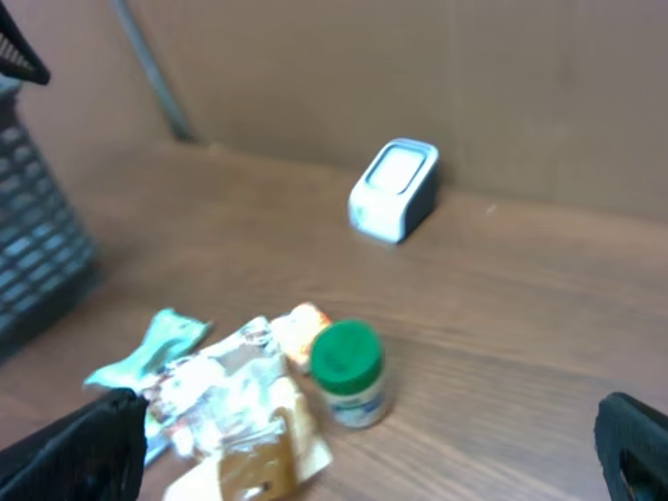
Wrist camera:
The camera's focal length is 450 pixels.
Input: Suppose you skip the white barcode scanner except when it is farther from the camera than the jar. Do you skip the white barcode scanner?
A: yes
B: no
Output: B
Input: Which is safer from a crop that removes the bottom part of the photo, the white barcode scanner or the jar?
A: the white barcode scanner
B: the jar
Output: A
